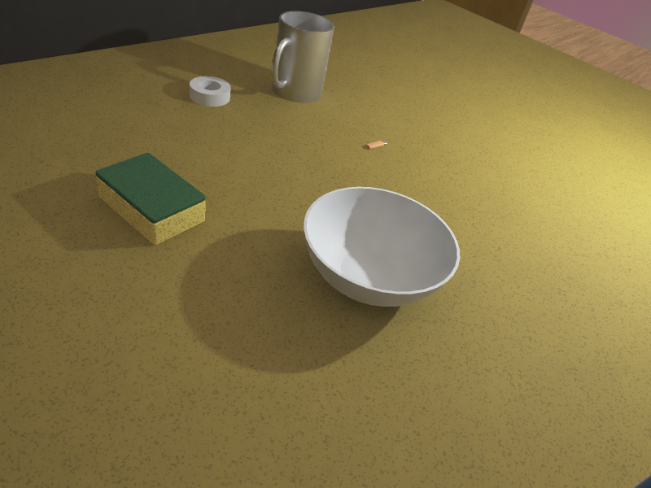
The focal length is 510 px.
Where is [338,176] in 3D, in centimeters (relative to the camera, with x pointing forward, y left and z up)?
(68.7, -1.8, 9.2)

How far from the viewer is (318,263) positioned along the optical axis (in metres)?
0.48

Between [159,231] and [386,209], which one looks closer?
[159,231]

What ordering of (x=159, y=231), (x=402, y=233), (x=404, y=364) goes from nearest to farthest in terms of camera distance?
(x=404, y=364), (x=159, y=231), (x=402, y=233)

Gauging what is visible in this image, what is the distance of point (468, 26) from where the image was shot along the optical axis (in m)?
1.30

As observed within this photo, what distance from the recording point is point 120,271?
1.630 feet

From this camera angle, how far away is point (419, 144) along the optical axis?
79.3 cm

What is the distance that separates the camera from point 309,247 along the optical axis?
0.49 m

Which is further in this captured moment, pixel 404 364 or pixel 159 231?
pixel 159 231

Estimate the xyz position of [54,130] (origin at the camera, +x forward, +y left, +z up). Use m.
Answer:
(0.650, 0.345, 0.145)

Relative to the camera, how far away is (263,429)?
0.40 metres

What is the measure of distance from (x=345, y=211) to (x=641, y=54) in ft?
14.73

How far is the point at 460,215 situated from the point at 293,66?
1.143ft

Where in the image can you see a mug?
[301, 56]

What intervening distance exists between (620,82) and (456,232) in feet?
2.73

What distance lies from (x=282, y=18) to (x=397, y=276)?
0.47m

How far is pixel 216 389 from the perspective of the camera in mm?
422

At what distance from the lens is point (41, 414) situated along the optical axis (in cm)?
38.1
